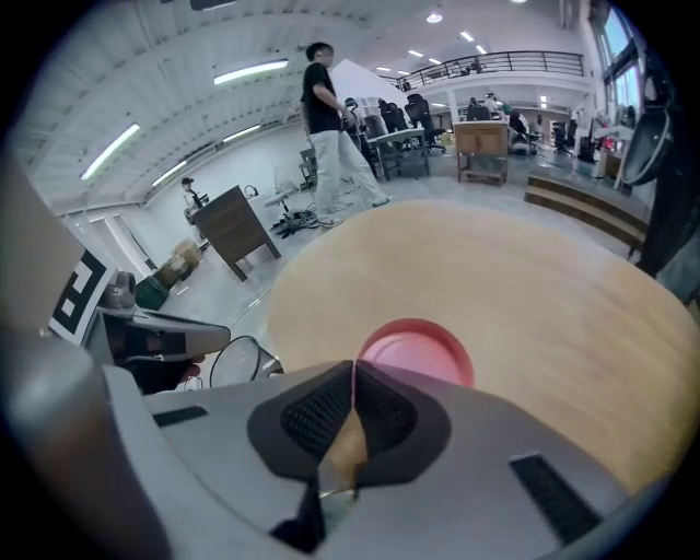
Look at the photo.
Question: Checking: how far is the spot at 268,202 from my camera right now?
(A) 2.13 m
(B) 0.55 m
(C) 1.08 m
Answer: (A)

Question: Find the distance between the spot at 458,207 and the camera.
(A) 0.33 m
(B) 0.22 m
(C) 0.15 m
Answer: (A)

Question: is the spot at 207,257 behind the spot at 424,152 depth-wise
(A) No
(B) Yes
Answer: (B)

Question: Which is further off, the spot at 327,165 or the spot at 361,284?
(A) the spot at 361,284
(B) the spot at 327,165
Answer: (B)

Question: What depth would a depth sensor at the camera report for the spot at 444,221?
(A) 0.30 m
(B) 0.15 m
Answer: (A)

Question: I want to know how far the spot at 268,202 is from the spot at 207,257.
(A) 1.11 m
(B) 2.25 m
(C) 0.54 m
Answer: (B)

